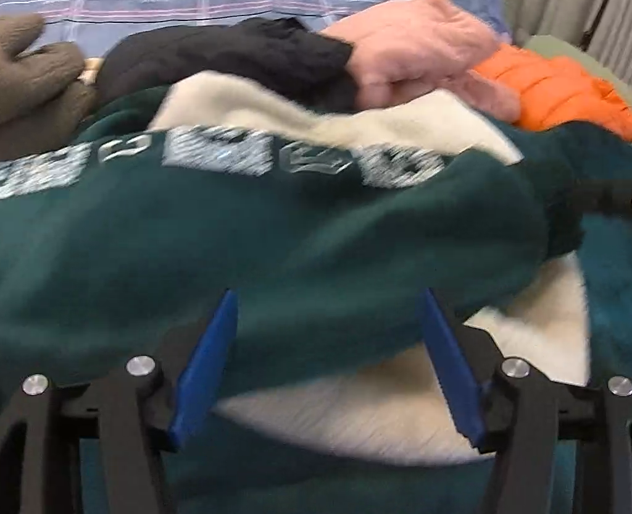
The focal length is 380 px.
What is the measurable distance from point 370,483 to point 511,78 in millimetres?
462

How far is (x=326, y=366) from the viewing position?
12.4 cm

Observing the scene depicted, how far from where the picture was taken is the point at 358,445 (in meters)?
0.135

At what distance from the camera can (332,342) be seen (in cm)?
12.3

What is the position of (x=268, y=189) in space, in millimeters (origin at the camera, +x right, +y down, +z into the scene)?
(-18, -26, 143)

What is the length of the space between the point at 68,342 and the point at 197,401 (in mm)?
68

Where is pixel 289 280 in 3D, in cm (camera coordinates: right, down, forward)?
(-0.9, 0.8, 13.2)

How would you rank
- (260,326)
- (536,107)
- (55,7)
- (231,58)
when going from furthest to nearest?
(55,7), (536,107), (231,58), (260,326)

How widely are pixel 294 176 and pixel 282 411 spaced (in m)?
0.091

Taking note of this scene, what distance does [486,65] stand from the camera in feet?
1.390

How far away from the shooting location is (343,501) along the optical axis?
0.128 meters

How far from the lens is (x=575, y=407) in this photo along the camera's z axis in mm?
67

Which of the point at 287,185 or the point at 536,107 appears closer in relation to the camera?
the point at 287,185

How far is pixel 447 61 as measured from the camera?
310 millimetres

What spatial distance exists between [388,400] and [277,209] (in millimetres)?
85

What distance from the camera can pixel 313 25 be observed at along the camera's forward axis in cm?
75.4

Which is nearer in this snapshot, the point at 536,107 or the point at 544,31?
the point at 536,107

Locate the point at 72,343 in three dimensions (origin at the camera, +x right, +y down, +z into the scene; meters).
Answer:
(-0.085, 0.034, 0.111)

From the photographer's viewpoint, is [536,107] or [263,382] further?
[536,107]

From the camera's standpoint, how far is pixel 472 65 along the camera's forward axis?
327 mm

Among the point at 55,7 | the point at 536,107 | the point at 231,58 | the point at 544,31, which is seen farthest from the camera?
the point at 544,31

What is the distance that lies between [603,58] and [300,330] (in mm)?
1460
